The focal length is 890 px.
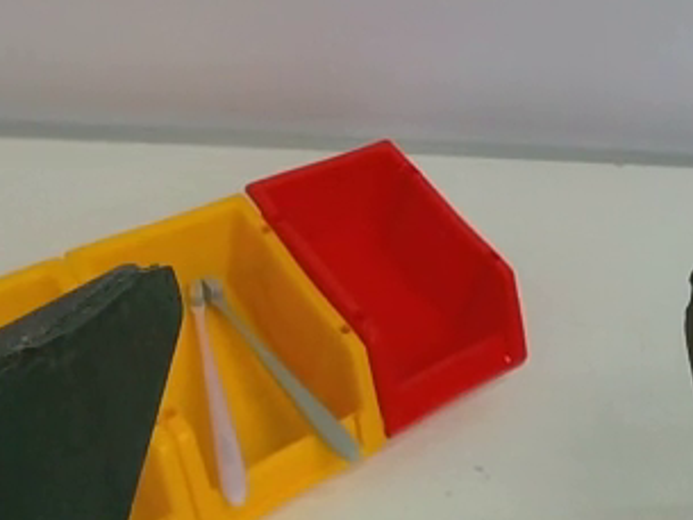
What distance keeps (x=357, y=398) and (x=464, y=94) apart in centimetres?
33.1

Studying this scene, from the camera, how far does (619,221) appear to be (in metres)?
0.757

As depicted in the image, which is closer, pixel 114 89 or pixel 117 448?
pixel 117 448

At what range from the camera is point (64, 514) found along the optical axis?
0.379ft

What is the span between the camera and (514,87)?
2.505ft

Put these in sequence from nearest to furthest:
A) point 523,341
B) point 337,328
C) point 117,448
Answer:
1. point 117,448
2. point 337,328
3. point 523,341

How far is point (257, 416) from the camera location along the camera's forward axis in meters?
0.571

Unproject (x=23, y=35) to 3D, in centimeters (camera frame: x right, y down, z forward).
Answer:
(-23.6, -16.6, 66.1)

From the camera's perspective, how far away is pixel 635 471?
0.597m

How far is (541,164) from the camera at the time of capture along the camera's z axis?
0.789 metres

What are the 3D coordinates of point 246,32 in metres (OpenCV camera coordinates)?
(-0.077, -0.176, 0.685)

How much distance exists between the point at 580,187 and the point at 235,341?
35.0 centimetres

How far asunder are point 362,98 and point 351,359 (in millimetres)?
295

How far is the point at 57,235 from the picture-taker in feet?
2.112

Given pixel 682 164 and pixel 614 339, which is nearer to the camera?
pixel 614 339

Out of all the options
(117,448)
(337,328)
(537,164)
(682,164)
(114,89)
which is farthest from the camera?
(682,164)

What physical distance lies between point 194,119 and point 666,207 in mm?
422

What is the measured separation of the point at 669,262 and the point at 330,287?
0.339 meters

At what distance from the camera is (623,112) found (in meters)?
0.803

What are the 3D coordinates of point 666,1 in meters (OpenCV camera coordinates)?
(0.269, -0.217, 0.711)

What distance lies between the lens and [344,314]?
54.1 cm

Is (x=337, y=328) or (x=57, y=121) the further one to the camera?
(x=57, y=121)

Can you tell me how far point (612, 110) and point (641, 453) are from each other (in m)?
0.334
